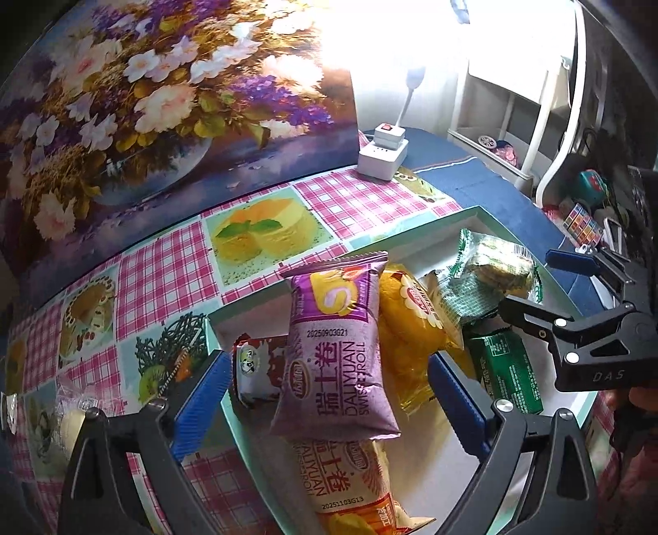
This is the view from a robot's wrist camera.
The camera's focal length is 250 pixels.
**Question:** Camera-to-tray at pixel (x=473, y=214) range? Reply in plain English.
**Answer:** The tray at pixel (x=473, y=214) sits about 24.0 cm away.

**Question:** Compute the depth of the flower painting at pixel (x=165, y=103) in camera coordinates. Reply in plain English.
**Answer:** Roughly 18.4 cm from the viewpoint.

**Question:** What distance separates the spot at pixel (x=280, y=189) from the camera? Reply in plain English.
**Answer:** About 30.1 cm from the camera.

